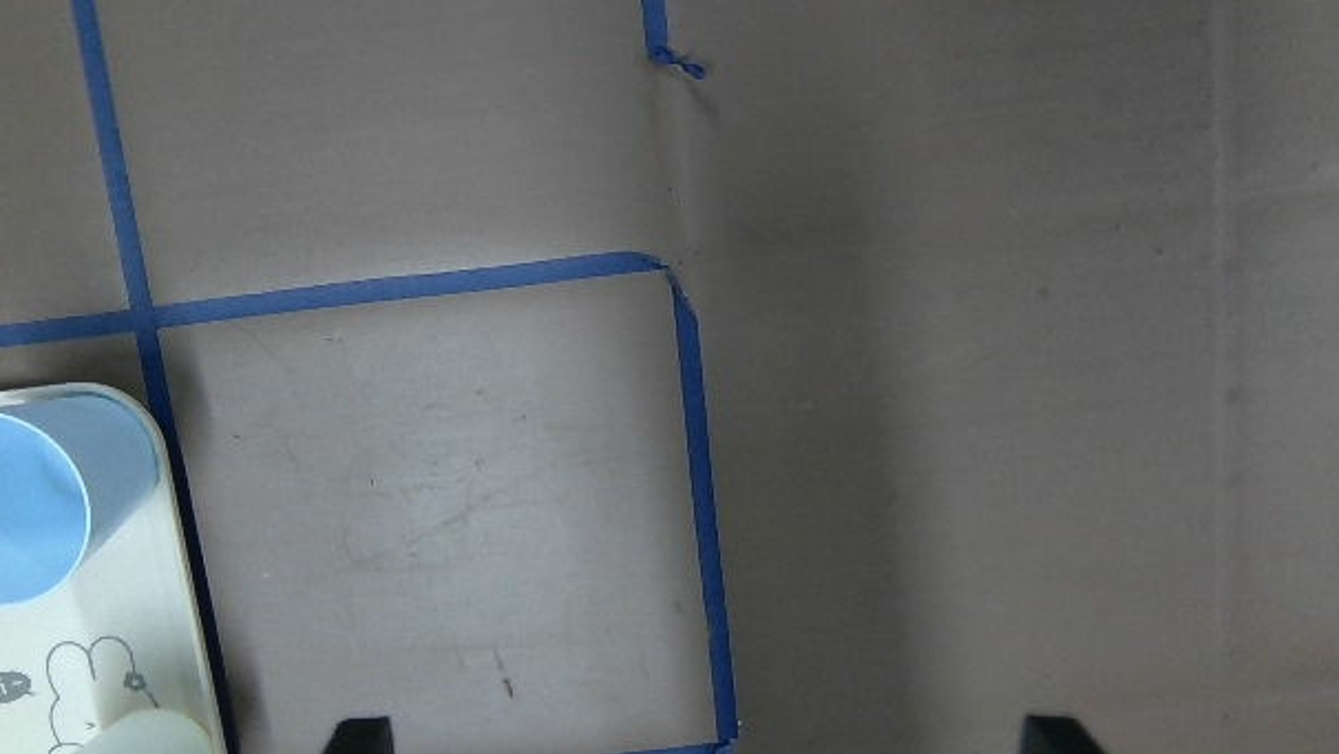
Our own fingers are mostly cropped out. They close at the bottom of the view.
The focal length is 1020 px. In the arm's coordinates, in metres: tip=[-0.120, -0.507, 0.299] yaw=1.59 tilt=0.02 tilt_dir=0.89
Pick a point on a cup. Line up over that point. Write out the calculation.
Cup: at (36, 480)
Going straight down, the gripper lands at: (659, 411)
Offset right in the picture: about -0.280 m
Offset up in the picture: about -0.025 m
Picture right, in the arm's axes = (cos(yaw), sin(yaw)) = (cos(1.59), sin(1.59)) = (-0.019, 1.000)
Picture up, in the arm's axes = (-sin(yaw), cos(yaw)) = (-1.000, -0.019)
Move = offset right * picture right + offset up * picture up = -0.280 * (-0.019, 1.000) + (-0.025) * (-1.000, -0.019) = (0.030, -0.280) m
Goal = tip + move = (-0.120, -0.507) + (0.030, -0.280) = (-0.090, -0.787) m
Length of the move = sqrt(0.030^2 + (-0.280)^2) = 0.282 m
Lined up before the move (within 0.02 m)? 0.282 >= 0.02, so no
